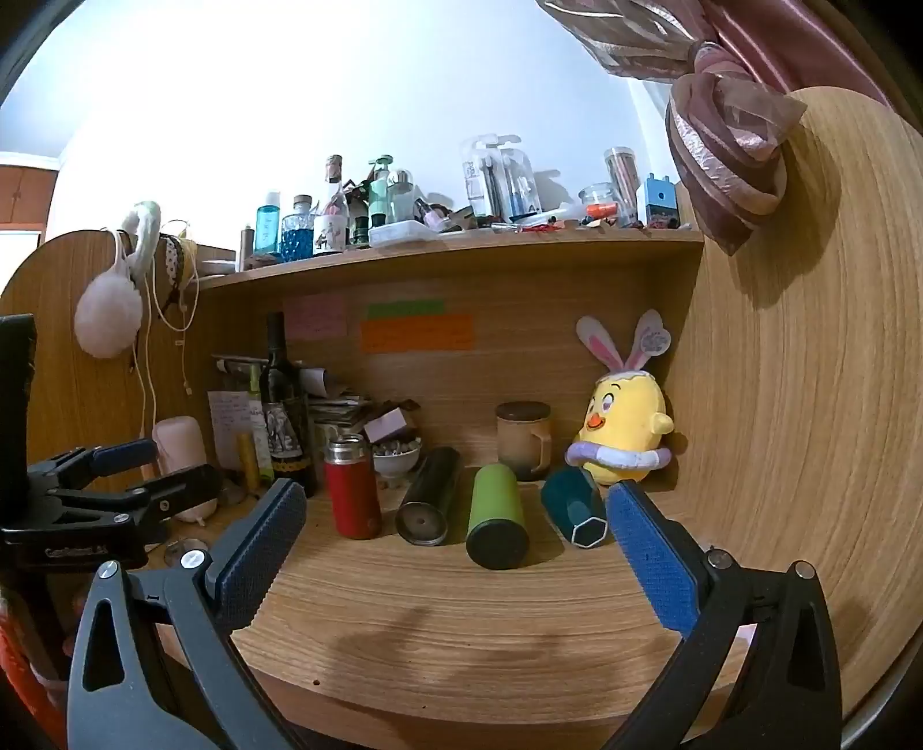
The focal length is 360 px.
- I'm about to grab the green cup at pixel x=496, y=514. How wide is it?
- 6.0 centimeters
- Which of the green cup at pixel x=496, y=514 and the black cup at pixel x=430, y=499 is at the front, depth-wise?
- the green cup
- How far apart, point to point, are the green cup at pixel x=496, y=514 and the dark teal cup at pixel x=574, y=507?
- 9.5 centimeters
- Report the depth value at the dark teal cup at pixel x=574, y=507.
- 37.3 centimeters
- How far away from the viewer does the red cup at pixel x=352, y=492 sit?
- 40.2 centimeters
